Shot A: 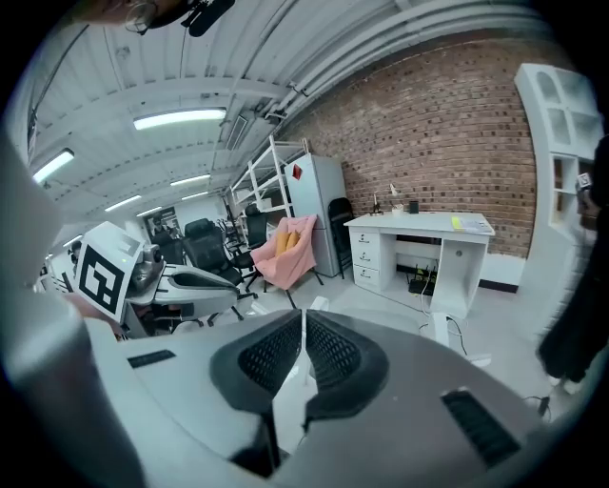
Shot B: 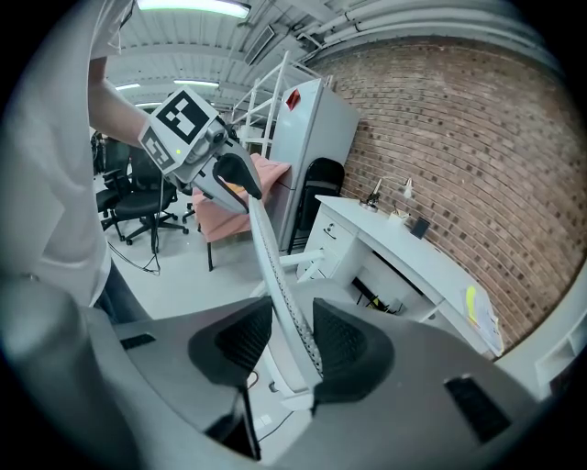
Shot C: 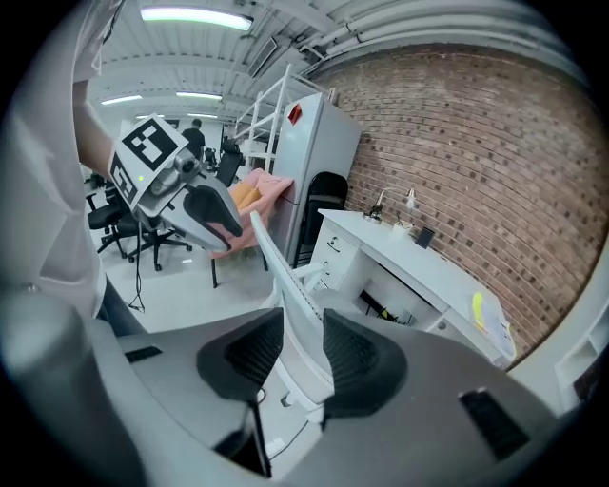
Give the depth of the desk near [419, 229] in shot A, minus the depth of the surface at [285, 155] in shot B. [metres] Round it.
-0.2 m
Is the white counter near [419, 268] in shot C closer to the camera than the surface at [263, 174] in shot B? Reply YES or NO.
YES
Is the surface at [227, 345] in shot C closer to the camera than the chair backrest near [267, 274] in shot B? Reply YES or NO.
YES
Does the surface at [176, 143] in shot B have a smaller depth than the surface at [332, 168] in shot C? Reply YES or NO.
YES
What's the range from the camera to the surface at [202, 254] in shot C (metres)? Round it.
1.3 m
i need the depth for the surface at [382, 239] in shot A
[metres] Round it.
1.2 m
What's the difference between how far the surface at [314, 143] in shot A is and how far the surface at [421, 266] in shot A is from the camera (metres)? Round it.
0.7 m
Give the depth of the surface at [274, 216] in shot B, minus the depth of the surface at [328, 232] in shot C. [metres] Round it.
0.4 m
